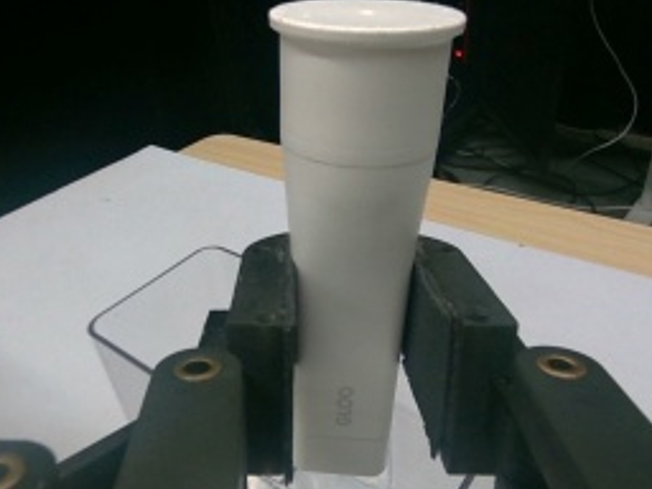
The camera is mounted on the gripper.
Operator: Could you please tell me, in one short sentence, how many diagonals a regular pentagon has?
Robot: A regular pentagon has five diagonals.
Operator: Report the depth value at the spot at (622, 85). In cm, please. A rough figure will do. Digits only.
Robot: 148
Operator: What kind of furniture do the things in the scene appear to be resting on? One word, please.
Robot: Table
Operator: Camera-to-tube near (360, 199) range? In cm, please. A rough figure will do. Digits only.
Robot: 8
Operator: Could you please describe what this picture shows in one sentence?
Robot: A dark two-jaw gripper holds a white, tube-like container upright, with a clear, dark-rimmed box behind it on a pale surface.
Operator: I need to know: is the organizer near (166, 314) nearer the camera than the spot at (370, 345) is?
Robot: No
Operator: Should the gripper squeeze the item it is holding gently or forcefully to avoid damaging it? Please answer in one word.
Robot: Gently
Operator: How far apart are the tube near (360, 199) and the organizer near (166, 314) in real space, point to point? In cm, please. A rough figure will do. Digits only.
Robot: 14
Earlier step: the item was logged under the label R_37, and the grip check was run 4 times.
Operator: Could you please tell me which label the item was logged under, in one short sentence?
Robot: The item was logged under the label R_37.
